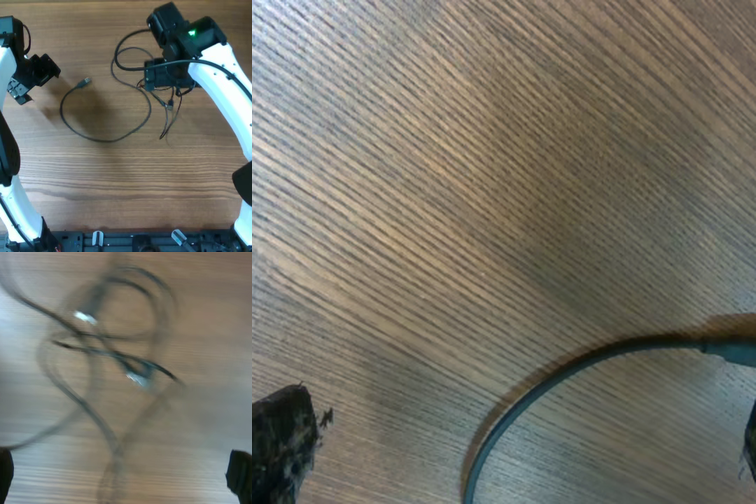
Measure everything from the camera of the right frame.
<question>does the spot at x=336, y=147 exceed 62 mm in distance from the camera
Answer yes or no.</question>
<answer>yes</answer>
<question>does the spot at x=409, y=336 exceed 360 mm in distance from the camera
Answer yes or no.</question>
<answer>no</answer>
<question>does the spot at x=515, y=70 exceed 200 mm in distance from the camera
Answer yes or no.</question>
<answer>no</answer>
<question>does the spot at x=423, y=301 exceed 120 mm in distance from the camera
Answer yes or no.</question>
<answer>yes</answer>
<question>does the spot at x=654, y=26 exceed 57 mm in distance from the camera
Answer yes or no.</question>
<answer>yes</answer>
